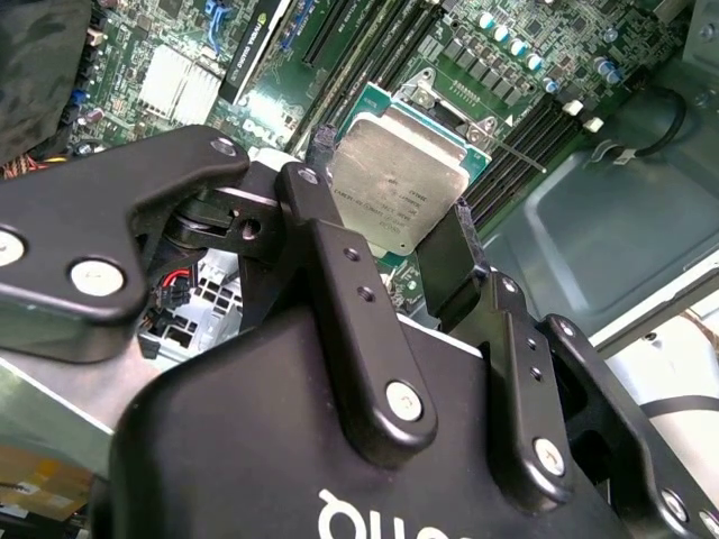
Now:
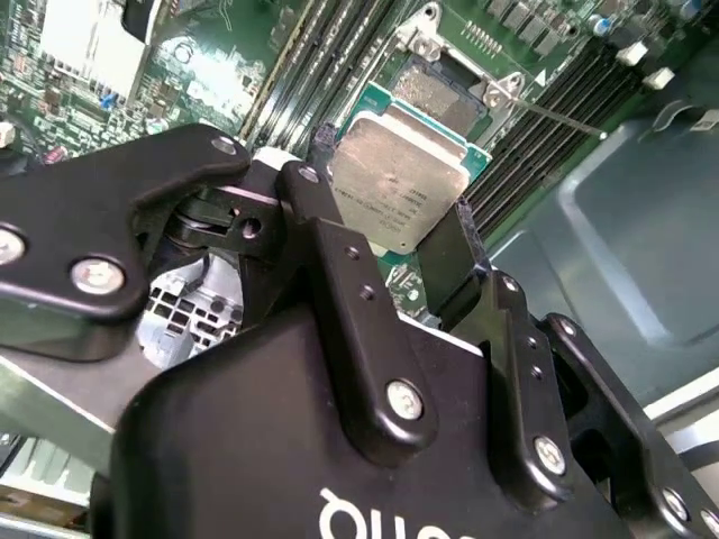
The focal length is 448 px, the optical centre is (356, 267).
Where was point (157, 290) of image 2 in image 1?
[203, 279]
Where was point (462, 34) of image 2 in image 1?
[450, 89]
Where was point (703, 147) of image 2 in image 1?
[621, 176]
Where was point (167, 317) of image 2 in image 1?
[213, 301]
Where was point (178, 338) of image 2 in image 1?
[222, 319]
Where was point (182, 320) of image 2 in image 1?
[224, 304]
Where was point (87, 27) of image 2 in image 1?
[174, 81]
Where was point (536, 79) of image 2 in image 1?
[506, 121]
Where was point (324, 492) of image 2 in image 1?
on the gripper
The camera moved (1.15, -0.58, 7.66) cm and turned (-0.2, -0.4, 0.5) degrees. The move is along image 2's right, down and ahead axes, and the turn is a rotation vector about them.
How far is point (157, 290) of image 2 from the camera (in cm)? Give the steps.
Same point in image 1: (203, 279)
Lens distortion: small
With the camera's turn undone = (203, 279) rotated by (0.2, 0.4, -0.5) degrees = (207, 279)
Disparity in x = 207 - 157 = 50 px
Pixels from centre = 207 - 356 = -149 px
Depth = (focal length × move right - pixels from centre × move ahead) / disparity = (448 × 1.15 - (-149) × 7.66) / 50 = (515.2 - (-1141.34)) / 50 = 1656.54 / 50 = 33.1 cm
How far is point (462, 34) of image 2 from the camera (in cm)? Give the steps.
Same point in image 1: (450, 89)
Lens distortion: small
With the camera's turn undone = (450, 89) rotated by (0.2, 0.4, -0.5) degrees = (452, 86)
Disparity in y = 86 - 34 = 52 px
Pixels from centre = 86 - 267 = -181 px
Depth = (focal length × move down - pixels from centre × move ahead) / disparity = (448 × (-0.58) - (-181) × 7.66) / 52 = (-259.84 - (-1386.46)) / 52 = 1126.62 / 52 = 21.7 cm
